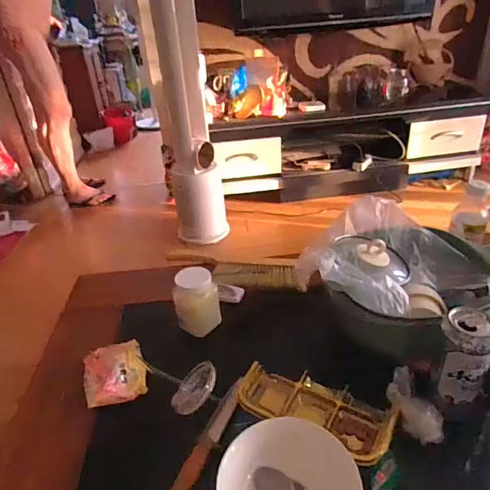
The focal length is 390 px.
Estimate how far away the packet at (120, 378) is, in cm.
65.3
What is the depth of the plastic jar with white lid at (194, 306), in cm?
72.0
